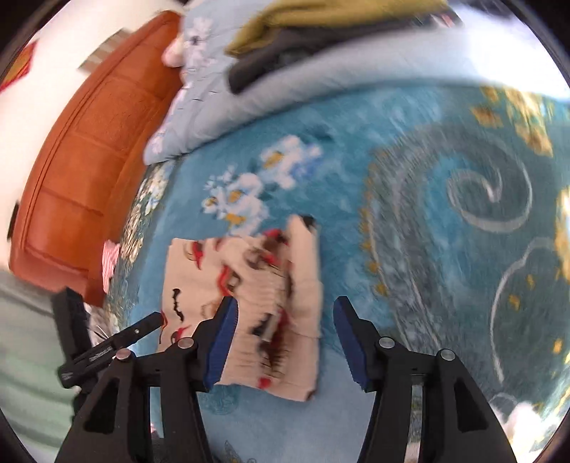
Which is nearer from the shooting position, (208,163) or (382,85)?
(382,85)

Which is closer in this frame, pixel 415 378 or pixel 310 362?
pixel 415 378

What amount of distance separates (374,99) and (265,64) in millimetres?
175

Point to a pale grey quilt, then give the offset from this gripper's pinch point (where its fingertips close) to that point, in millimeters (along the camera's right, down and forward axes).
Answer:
(285, 93), offset (0, -251, 125)

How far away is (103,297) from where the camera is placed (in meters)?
0.749

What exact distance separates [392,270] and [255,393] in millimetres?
163

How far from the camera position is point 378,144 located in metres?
0.174

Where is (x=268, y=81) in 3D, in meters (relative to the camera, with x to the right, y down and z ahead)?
(-0.025, -0.245, 0.260)

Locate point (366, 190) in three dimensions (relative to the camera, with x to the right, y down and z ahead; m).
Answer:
(0.069, -0.046, 0.171)

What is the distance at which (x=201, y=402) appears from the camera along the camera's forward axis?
0.211 m

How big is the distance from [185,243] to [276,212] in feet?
0.409

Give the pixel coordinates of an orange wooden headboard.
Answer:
(82, 160)

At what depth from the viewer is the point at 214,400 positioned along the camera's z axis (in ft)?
0.653

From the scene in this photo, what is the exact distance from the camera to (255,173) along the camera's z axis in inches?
11.11

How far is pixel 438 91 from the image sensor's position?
5.54 inches

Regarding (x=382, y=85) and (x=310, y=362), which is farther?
(x=382, y=85)

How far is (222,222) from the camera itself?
29.9cm

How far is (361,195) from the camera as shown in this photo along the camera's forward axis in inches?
6.81

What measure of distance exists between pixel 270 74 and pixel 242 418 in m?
0.442
